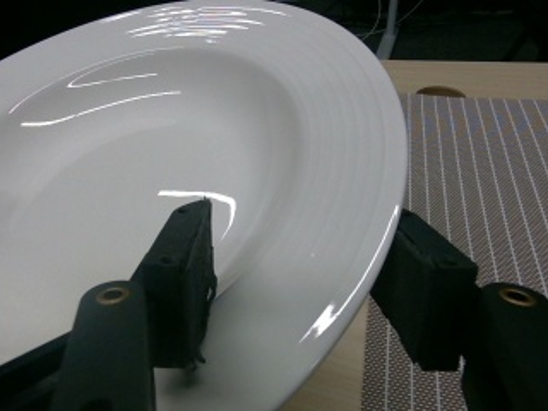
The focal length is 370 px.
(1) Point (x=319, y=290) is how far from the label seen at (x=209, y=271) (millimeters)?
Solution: Label not found.
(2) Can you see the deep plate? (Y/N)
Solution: Y.
